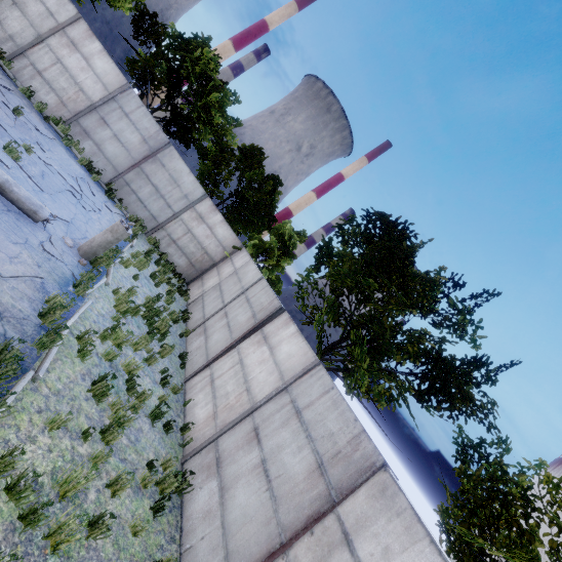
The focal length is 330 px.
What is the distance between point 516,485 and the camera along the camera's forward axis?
6.94 m

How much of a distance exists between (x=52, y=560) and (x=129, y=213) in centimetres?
1408

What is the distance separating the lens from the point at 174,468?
7.18 meters

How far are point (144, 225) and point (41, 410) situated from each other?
42.0 ft

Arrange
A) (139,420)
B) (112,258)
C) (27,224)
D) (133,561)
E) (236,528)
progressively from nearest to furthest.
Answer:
(133,561) < (236,528) < (139,420) < (27,224) < (112,258)

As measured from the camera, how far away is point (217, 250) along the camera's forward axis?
1787 centimetres

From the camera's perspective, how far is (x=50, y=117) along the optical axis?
45.9 feet

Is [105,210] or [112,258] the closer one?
[112,258]

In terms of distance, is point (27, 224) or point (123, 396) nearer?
point (123, 396)

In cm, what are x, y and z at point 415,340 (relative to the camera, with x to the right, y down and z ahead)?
(411, 179, 999)

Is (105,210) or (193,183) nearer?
(105,210)

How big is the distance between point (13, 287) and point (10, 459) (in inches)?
132

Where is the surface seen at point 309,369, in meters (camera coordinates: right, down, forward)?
(0.65, 1.97, 7.53)

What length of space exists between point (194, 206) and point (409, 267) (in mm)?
11214

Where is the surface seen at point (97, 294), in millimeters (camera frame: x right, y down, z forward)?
(-4757, 327, 8708)

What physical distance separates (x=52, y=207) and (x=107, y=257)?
6.40ft

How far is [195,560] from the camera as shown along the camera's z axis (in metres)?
5.60

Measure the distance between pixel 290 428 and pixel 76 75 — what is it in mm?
16446

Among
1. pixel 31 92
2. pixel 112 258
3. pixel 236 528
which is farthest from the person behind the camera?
pixel 31 92

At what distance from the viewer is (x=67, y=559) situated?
13.8 feet

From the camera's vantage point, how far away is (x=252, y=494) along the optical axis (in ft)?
19.5

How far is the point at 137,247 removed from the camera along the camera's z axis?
14328mm

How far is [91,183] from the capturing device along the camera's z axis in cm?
1410
